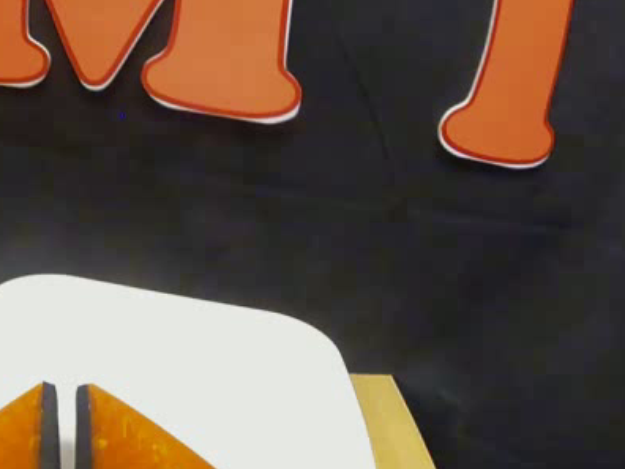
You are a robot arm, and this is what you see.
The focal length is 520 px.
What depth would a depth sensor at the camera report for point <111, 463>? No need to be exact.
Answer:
4in
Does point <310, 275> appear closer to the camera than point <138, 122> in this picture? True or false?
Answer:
False
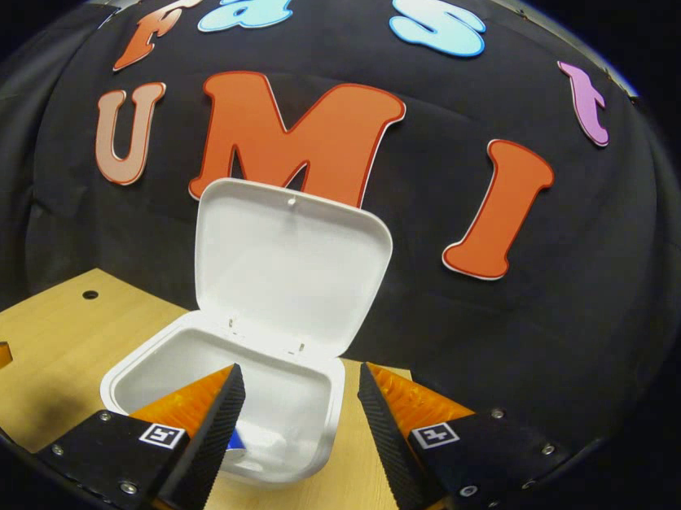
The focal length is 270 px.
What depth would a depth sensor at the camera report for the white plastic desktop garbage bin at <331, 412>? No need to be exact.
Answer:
8in
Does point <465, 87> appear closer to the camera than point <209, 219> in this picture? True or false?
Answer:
False
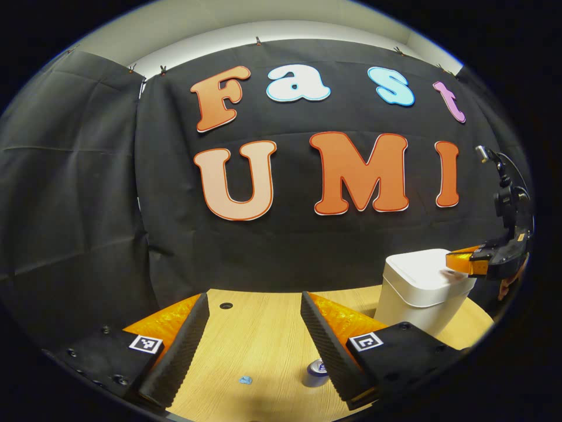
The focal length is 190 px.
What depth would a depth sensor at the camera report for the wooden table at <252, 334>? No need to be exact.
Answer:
18in
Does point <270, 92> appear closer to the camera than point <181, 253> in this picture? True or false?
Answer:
True
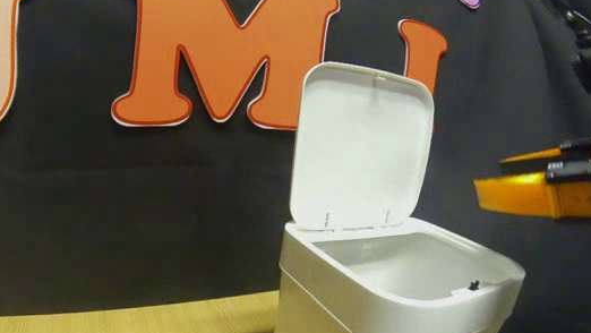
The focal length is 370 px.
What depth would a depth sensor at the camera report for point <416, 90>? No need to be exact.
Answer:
17in
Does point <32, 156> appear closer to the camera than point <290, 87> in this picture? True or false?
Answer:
True
